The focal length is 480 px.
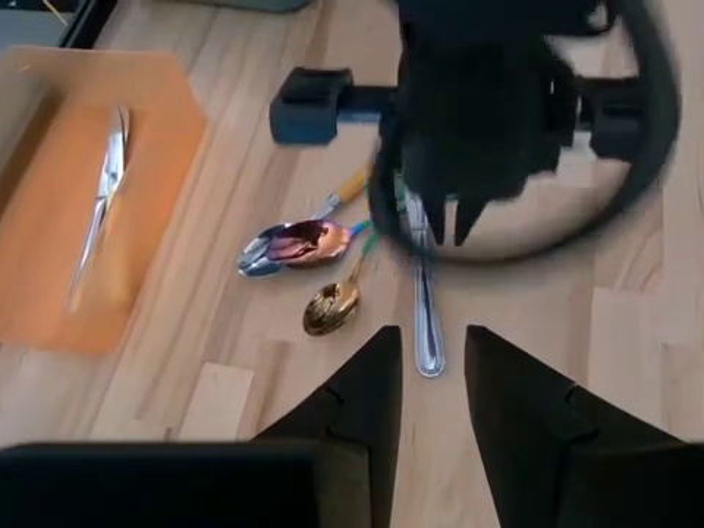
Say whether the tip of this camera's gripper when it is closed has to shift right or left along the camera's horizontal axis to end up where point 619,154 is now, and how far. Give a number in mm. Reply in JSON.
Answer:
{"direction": "right", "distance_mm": 103}

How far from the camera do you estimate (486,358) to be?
3.38 inches

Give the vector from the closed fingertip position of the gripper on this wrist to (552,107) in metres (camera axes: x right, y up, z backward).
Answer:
(0.050, 0.074, -0.051)

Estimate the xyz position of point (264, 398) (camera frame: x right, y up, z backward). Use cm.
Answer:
(-6.2, -9.7, -34.7)

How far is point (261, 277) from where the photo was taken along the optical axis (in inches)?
15.14

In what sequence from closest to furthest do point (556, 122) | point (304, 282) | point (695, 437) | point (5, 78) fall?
point (556, 122)
point (695, 437)
point (304, 282)
point (5, 78)

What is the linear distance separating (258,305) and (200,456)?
346mm

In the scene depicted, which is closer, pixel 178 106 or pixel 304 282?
pixel 304 282

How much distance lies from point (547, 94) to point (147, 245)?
0.345m

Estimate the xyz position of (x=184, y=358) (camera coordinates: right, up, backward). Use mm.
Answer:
(-127, -72, -372)

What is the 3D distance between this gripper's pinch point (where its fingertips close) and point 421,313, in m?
0.237

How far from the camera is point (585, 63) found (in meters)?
0.401

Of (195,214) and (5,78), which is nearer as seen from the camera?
(195,214)

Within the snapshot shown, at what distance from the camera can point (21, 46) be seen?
0.449 metres

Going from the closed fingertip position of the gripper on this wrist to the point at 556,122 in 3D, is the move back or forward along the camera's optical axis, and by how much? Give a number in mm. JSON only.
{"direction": "forward", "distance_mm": 51}

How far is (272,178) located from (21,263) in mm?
234

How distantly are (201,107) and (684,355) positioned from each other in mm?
455

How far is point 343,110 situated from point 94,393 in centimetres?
29.5

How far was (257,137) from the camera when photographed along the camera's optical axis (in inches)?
17.41

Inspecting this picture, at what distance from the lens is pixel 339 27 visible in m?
0.475

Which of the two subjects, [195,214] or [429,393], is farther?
[195,214]

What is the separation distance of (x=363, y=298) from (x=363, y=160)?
4.87 inches

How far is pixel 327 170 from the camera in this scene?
41.2 centimetres

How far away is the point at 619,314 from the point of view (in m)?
0.315

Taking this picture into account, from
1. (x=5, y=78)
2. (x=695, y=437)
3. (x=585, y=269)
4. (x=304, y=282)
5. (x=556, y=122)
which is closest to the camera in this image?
(x=556, y=122)

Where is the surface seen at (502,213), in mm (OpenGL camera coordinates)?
(117, 39, -362)

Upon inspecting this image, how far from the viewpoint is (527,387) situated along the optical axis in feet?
0.235
